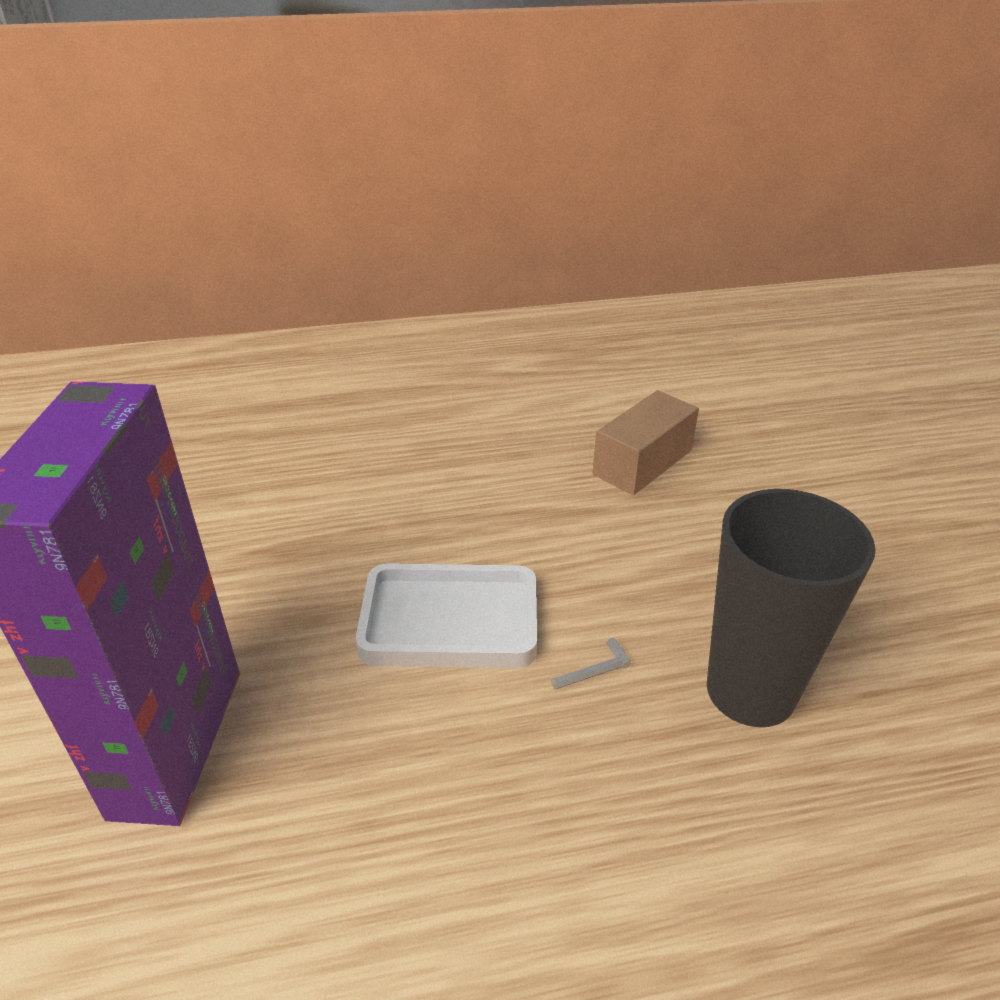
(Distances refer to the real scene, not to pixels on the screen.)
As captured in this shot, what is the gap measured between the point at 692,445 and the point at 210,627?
1.223 feet

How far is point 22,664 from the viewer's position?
1.069 feet

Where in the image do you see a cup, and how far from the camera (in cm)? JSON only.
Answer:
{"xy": [775, 609], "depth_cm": 37.7}

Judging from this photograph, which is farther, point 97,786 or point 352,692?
point 352,692

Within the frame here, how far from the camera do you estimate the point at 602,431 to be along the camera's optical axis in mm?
585

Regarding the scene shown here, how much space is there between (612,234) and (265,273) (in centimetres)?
37.1

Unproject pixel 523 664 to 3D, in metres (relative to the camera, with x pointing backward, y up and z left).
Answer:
(-0.469, -0.092, -0.013)

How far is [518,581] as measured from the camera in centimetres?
51.9

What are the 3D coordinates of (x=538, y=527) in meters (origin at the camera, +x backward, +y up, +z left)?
(-0.565, -0.019, -0.026)

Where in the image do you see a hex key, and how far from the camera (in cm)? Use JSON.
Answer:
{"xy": [595, 668], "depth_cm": 46.3}

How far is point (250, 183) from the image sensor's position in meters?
0.81

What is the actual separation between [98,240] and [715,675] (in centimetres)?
70.9

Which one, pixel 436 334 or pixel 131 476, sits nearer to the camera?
pixel 131 476

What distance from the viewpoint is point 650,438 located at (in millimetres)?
578

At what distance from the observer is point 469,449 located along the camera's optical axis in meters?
0.64

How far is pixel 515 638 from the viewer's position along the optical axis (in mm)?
484

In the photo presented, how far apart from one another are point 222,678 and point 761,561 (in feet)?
0.94

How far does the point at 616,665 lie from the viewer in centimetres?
46.7

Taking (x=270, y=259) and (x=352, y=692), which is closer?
(x=352, y=692)
